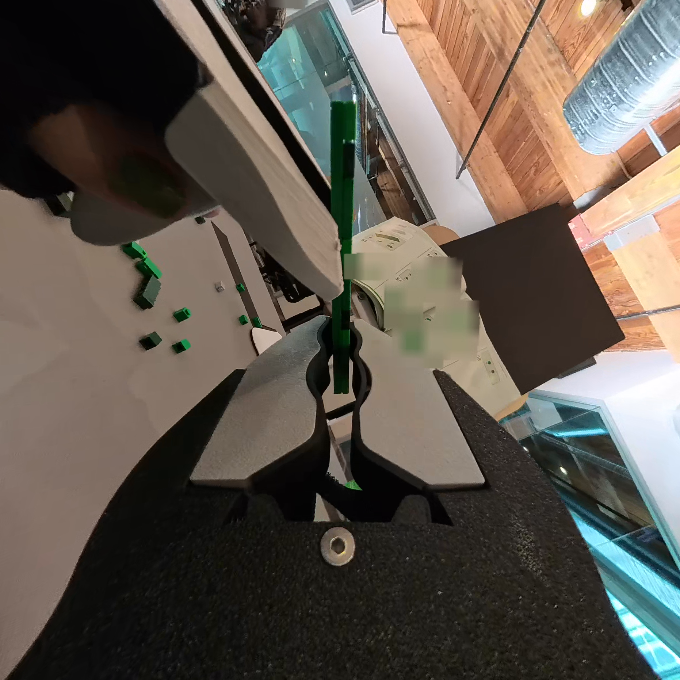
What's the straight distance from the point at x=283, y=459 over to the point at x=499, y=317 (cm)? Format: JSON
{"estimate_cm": 52.4}

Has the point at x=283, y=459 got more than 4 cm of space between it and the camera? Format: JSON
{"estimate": true}

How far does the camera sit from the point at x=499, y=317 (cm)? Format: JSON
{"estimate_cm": 50.1}

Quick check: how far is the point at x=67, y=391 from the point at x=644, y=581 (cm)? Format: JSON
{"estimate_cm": 547.8}

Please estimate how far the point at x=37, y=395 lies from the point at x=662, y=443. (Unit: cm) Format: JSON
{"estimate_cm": 353.6}

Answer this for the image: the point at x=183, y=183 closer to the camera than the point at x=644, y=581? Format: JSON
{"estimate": true}

